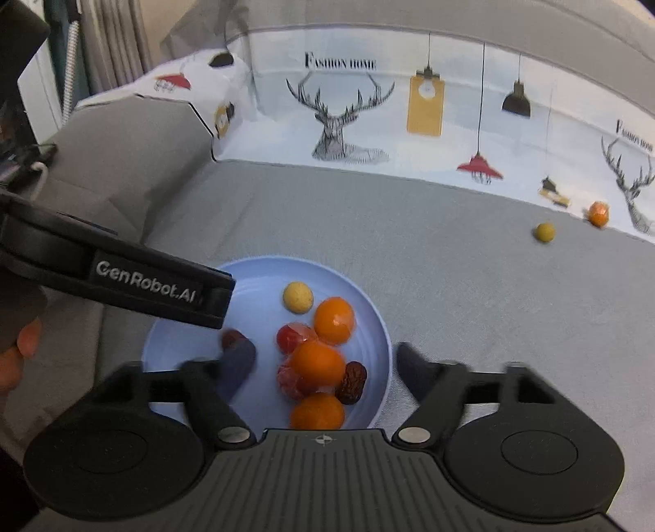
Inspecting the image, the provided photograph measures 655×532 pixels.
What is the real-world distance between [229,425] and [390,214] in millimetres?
341

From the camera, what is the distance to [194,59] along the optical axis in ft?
1.489

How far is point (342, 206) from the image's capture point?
0.382 meters

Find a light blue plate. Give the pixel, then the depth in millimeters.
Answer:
[369,327], 244 millimeters

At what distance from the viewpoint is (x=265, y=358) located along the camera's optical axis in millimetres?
242

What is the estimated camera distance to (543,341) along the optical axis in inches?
9.27

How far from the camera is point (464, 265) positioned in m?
0.307

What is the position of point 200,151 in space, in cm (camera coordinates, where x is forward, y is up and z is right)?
(41.1, 18.5, -19.1)

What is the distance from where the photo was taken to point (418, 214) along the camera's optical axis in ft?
1.205

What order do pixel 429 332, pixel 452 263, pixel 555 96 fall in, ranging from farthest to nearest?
pixel 555 96
pixel 452 263
pixel 429 332

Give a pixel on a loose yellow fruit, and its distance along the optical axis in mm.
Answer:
(545, 232), 316 mm

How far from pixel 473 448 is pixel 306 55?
0.589m

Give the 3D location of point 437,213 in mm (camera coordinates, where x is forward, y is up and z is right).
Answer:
(367, 76, 141)

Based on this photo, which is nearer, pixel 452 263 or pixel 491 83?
pixel 452 263

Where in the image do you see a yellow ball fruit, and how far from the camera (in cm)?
(298,298), 26.5 cm

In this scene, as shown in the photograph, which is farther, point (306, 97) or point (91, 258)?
point (306, 97)

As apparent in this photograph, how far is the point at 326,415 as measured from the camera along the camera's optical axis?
0.183 meters

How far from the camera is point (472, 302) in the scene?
27.4 centimetres

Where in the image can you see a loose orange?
(599,213)

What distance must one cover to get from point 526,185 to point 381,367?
406 millimetres

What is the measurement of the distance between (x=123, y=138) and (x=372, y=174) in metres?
0.348
